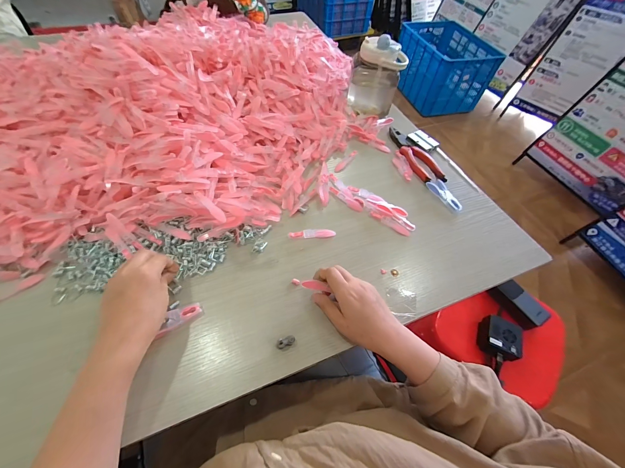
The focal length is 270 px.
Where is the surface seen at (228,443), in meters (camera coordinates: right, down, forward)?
(-0.110, 0.275, 0.349)

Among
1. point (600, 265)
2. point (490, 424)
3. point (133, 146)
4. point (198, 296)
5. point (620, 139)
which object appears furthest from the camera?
point (620, 139)

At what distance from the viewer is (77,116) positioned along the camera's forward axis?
0.482m

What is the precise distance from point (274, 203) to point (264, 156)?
4.40 inches

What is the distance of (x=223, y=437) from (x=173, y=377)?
0.116 meters

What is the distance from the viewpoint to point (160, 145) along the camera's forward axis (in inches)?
17.90

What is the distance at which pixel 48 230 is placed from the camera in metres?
0.393

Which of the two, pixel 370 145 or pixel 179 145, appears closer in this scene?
pixel 179 145

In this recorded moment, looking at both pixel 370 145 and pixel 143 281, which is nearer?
pixel 143 281

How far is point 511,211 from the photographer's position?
176.6cm

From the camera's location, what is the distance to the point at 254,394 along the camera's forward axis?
0.419 meters

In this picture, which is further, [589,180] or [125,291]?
[589,180]

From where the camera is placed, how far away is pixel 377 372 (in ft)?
1.465

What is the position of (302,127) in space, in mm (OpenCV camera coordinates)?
(-21, -235, 583)

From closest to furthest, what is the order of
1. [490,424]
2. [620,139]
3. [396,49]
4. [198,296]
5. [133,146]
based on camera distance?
1. [490,424]
2. [198,296]
3. [133,146]
4. [396,49]
5. [620,139]

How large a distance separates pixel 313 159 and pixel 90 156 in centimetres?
39.4

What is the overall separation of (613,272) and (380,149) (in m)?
1.640

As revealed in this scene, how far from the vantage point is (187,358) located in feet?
1.097

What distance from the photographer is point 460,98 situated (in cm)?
212.9

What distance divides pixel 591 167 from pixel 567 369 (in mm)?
1274

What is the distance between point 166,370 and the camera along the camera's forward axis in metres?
0.328

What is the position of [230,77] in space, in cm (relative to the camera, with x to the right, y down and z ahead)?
(-17.3, -33.4, 56.5)

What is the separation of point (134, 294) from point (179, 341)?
0.089 metres
